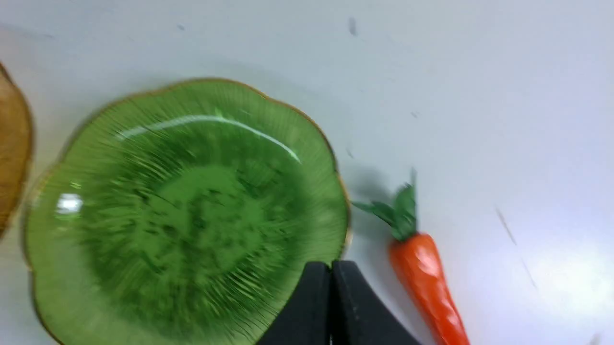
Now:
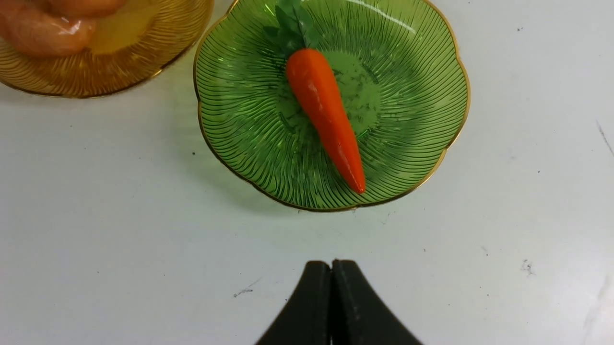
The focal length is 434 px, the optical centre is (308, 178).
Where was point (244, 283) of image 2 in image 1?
out of view
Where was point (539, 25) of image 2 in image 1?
[438, 94]
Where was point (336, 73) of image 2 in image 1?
[212, 193]
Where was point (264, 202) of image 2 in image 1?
out of view
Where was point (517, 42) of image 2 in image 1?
[414, 119]
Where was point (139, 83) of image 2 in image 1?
out of view
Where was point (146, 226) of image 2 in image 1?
out of view
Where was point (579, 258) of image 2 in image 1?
out of view
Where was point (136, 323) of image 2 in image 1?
out of view
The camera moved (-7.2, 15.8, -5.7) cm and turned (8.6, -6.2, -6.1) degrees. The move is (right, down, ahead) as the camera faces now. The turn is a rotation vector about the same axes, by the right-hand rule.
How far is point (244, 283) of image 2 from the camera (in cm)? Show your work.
Same point in image 1: out of view, so can't triangulate
Depth: about 37.7 cm
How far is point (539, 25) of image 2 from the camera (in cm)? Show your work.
Same point in image 1: (438, 94)
Lens distortion: small
Corrected for the turn = (438, 94) rotated by (-8.6, 6.2, 6.1) degrees = (494, 175)
Shift in y = 175 - 25 = 150 px
Pixels from centre = 175 - 178 = -3 px
Depth = (focal length * move down - pixels from centre * move ahead) / shift = (434 * 15.8 - (-3) * (-5.7)) / 150 = (6857.2 - 17.1) / 150 = 6840.1 / 150 = 45.6 cm
